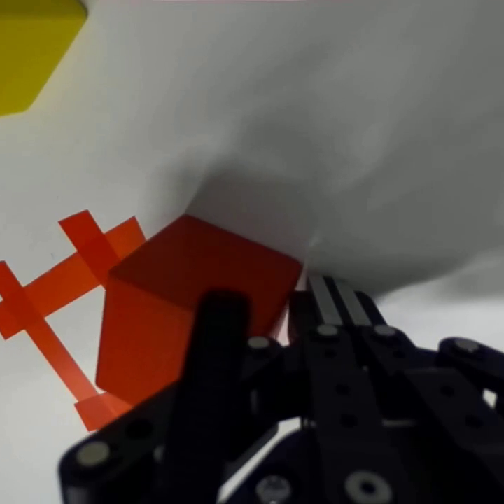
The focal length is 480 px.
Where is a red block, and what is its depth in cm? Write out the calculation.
Location: (196, 257)
Edges: (100, 339), (275, 251)
Size in pixels = √((275 - 100)² + (339 - 251)²) = 196 px
Real size ≈ 6.7 cm
Depth = focal length · real size / size in pixels = 480 · 6.7 / 196 = 16.4 cm
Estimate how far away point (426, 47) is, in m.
0.130
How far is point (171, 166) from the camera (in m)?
0.175
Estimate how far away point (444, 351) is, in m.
0.117
